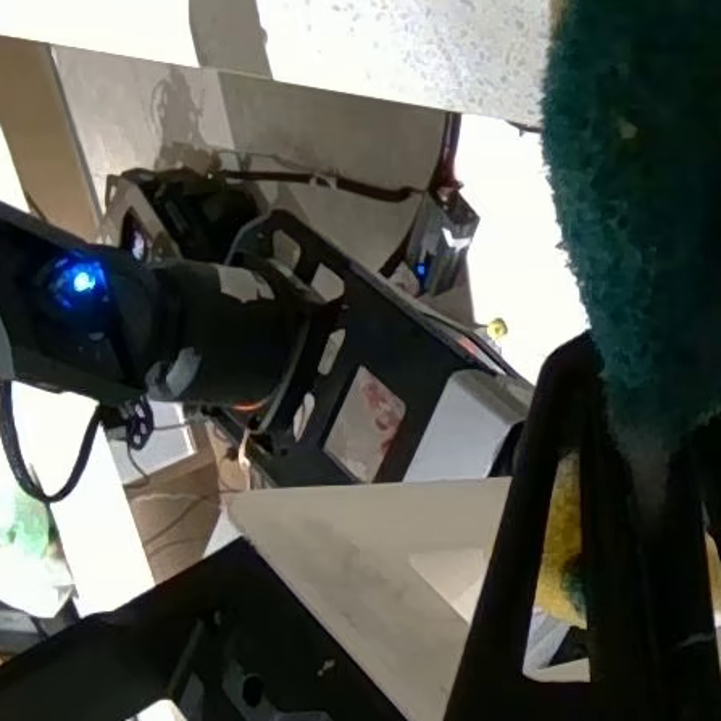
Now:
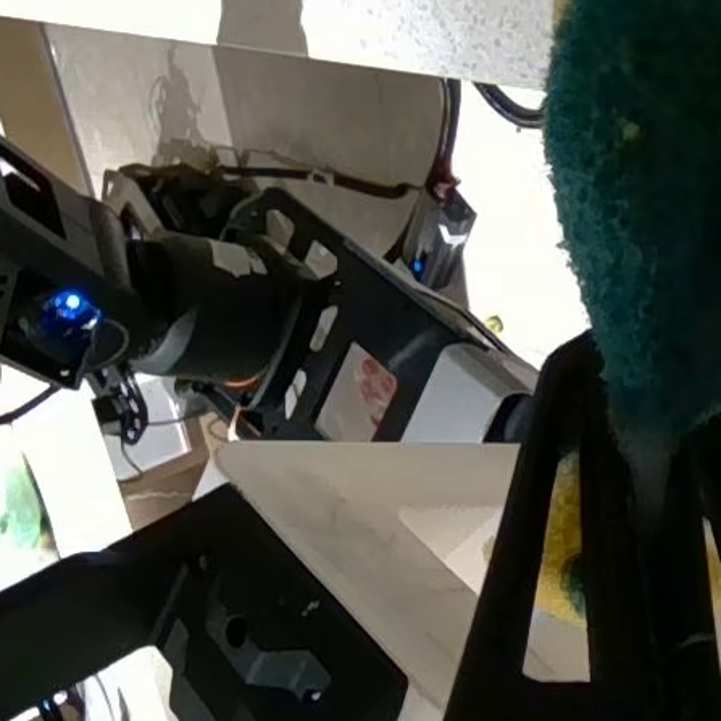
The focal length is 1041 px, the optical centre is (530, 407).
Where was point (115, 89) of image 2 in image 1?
[116, 93]
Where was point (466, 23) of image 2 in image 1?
[473, 59]
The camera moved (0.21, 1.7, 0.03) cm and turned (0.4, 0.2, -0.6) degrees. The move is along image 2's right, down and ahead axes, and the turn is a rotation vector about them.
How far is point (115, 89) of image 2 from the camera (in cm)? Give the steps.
In image 1: (116, 93)
Lens distortion: small
With the camera's turn undone = (116, 93) rotated by (-0.4, -0.2, 0.6) degrees = (116, 96)
Parallax in y = 96 - 89 = 7 px, too small to triangulate
Depth by eye ≈ 283.4 cm
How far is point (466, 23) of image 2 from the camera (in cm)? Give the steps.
In image 1: (473, 59)
Lens distortion: small
With the camera's turn undone = (473, 59) rotated by (-0.4, -0.2, 0.6) degrees = (473, 66)
Parallax in y = 66 - 23 = 43 px
Pixels from centre = 66 - 407 = -341 px
Depth = (focal length · move down - pixels from centre · move ahead) / parallax = (1041 · 1.7 - (-341) · 0.03) / 43 = (1769.7 - (-10.23)) / 43 = 1779.93 / 43 = 41.4 cm
